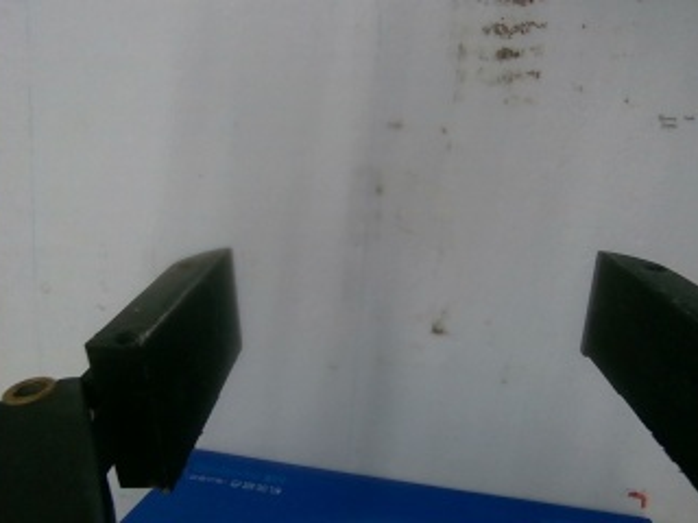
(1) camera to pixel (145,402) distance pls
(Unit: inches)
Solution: 2.7 inches
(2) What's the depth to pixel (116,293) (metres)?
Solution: 0.259 metres
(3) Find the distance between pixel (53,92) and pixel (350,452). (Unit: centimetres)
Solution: 24.4 centimetres
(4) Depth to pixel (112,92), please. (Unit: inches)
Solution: 9.6 inches
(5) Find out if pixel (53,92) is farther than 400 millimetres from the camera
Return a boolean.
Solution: false
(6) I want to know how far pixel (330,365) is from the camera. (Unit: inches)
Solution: 9.8 inches
